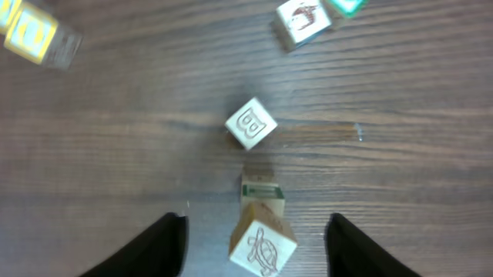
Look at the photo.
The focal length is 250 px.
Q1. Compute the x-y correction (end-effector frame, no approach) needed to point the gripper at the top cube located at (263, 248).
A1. 0.010 meters right, 0.047 meters down

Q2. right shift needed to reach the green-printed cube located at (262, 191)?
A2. Yes

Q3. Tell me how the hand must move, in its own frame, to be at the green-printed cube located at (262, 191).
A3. 0.011 meters right, 0.041 meters down, 0.075 meters forward

